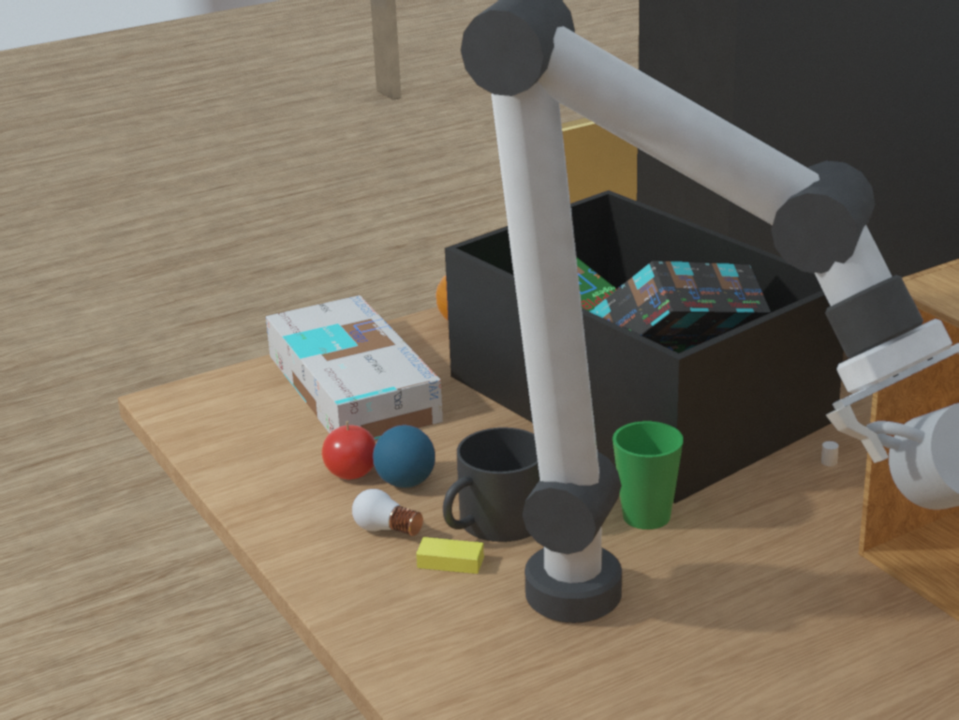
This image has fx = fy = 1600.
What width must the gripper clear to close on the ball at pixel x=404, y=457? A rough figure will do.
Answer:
The ball at pixel x=404, y=457: about 6 cm.
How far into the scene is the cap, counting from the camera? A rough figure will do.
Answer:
Approximately 172 cm.
